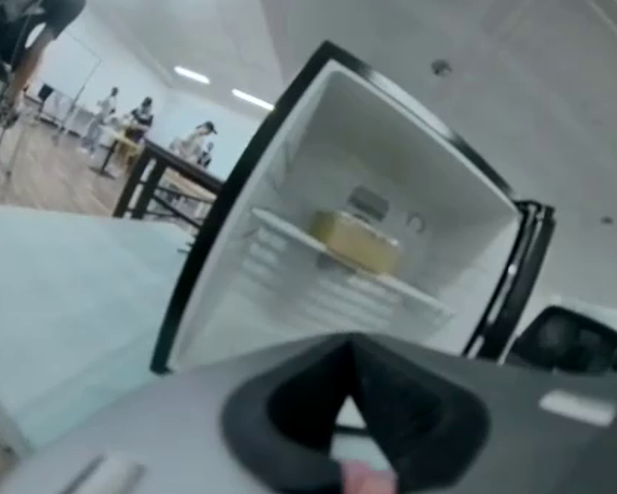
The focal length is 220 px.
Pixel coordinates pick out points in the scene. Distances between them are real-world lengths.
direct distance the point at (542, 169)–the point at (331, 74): 411 cm
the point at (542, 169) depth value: 213 cm
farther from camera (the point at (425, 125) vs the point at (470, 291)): the point at (470, 291)
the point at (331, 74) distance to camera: 21 cm
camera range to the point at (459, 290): 32 cm
